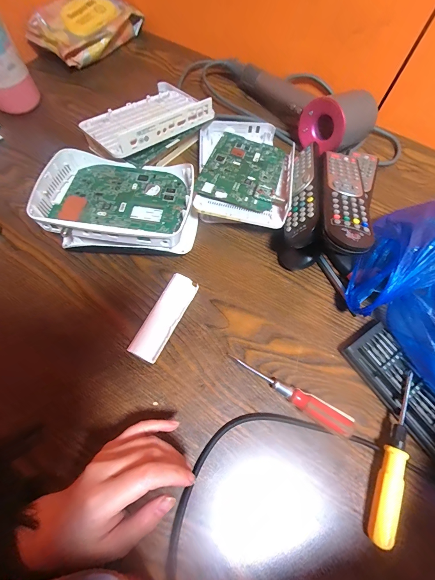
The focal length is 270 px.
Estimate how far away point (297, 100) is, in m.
0.392
